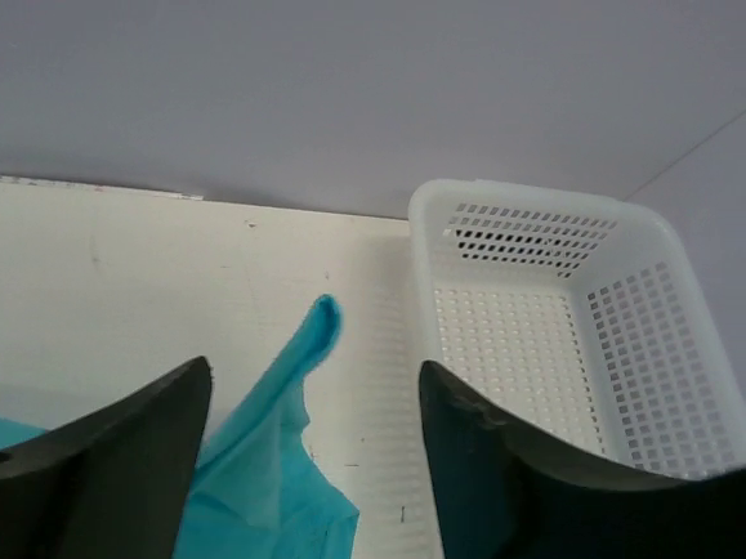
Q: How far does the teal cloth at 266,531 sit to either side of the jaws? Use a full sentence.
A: With respect to the gripper tips, the lateral displacement of the teal cloth at 266,531 is 4.1 cm to the left.
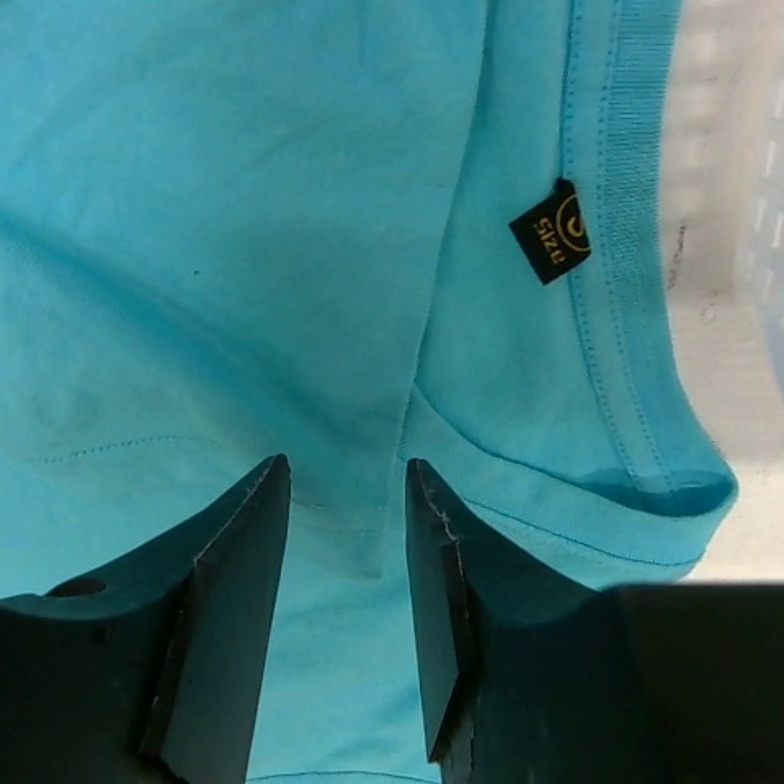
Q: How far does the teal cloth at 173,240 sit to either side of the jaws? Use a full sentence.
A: With respect to the gripper tips, the lateral displacement of the teal cloth at 173,240 is 4.2 cm to the left.
